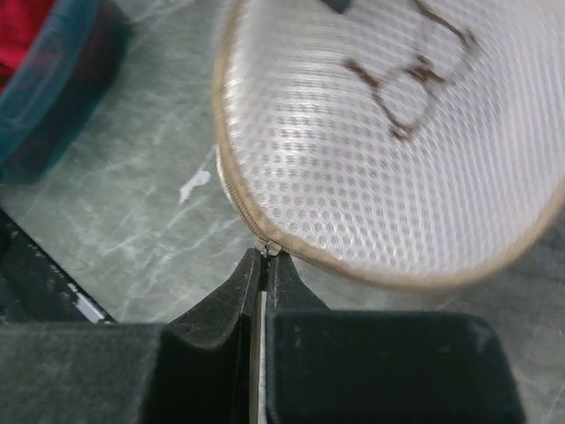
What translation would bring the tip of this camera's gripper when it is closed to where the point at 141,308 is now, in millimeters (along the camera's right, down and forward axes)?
(-101, 55, 139)

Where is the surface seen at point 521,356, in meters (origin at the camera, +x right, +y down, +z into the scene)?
(0.126, 0.076, 0.200)

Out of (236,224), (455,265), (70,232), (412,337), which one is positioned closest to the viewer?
(412,337)

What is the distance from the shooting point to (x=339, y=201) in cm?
12.9

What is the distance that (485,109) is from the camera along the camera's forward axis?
0.402 feet

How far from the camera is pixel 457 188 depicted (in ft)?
0.402

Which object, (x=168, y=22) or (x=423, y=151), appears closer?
(x=423, y=151)

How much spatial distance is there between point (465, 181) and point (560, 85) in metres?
0.042

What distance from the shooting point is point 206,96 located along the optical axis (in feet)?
1.020

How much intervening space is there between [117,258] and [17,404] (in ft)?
0.983

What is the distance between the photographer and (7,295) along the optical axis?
337 mm

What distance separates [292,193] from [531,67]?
87 millimetres

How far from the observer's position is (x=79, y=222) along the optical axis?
33.0cm

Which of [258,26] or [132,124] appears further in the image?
[132,124]

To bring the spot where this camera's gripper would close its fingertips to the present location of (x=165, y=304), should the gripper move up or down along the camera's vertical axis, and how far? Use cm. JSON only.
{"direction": "down", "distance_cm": 5.0}

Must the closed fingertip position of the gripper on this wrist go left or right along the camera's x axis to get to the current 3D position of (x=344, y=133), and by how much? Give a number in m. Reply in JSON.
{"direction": "right", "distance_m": 0.026}

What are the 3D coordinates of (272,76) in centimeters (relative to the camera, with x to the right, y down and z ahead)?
(-0.4, -4.9, 13.8)

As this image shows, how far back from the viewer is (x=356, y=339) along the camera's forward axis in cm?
3.2

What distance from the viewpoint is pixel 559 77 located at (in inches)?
4.68

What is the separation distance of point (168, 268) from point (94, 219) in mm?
90

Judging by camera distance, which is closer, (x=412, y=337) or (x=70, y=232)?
(x=412, y=337)

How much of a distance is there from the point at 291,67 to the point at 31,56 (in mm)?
225

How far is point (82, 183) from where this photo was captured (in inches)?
13.32

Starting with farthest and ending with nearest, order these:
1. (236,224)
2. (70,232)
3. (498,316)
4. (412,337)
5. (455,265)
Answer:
(70,232), (236,224), (498,316), (455,265), (412,337)

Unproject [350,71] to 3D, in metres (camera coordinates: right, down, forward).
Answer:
(0.024, -0.048, 0.132)

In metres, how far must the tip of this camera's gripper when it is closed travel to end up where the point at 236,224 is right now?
0.130

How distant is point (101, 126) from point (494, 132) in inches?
12.86
